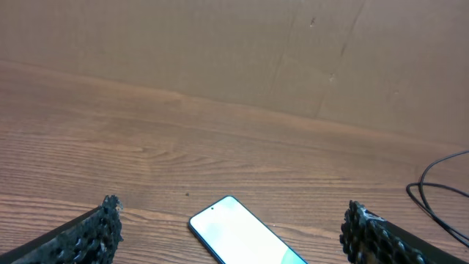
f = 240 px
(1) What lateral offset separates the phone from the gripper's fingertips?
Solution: Right by 0.5 centimeters
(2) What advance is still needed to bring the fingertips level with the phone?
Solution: 12.0 centimeters
